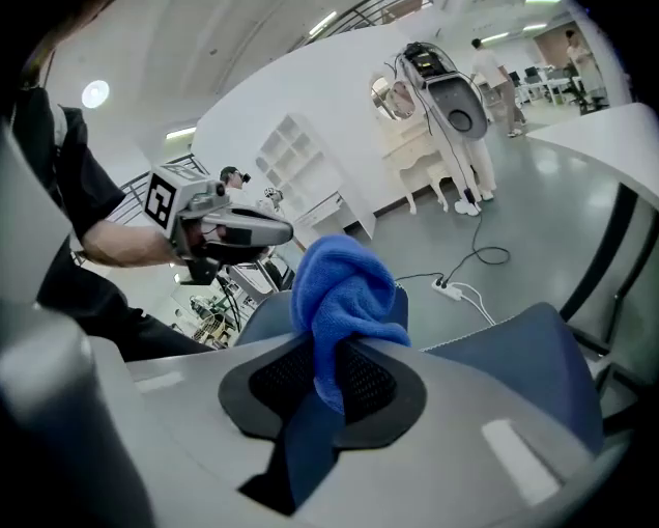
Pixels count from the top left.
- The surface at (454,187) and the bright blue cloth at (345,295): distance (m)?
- 2.335 meters
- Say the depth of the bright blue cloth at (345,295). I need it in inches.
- 4.0 inches
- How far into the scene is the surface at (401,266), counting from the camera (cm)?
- 129.6 centimeters
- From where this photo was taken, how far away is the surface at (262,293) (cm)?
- 240.3 centimeters
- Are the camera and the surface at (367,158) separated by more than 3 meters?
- no
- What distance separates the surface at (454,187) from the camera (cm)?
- 154.2 centimeters
